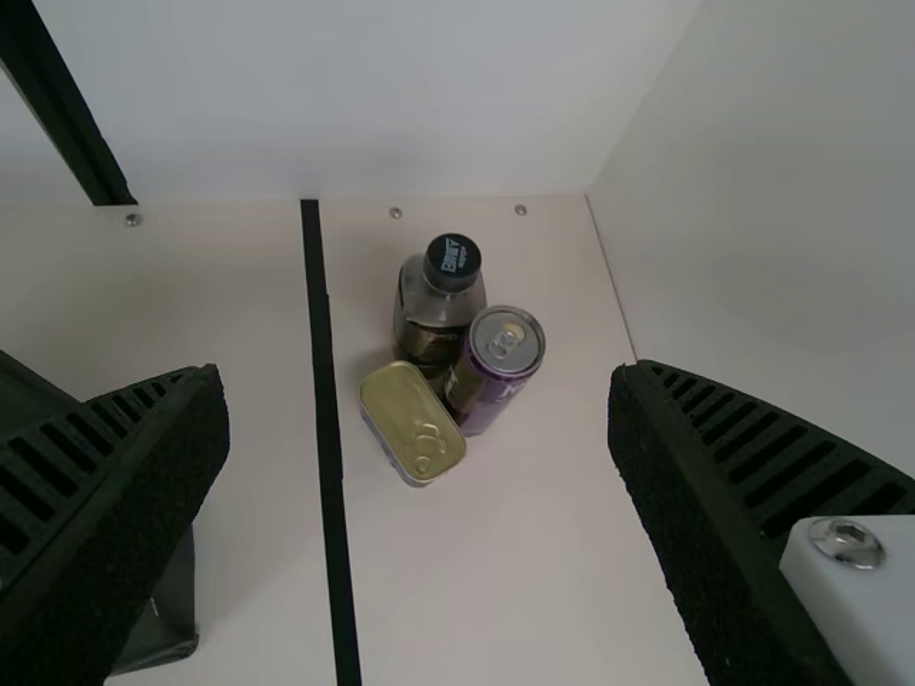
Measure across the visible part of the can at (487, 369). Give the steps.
Physical size ≈ 4.7 cm
Edge pixels: (461, 357), (523, 386)
Size in the image = √((523 − 461)² + (386 − 357)²) = 68 px
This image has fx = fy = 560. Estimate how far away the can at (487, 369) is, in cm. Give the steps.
Depth = focal length × physical size / size in the image = 560 × 4.7 / 68 = 38.7 cm
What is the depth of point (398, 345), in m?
0.49
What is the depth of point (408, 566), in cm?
45.5
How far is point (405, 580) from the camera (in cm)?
45.0
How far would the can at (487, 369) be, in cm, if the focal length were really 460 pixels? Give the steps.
Depth = focal length × physical size / size in the image = 460 × 4.7 / 68 = 31.8 cm
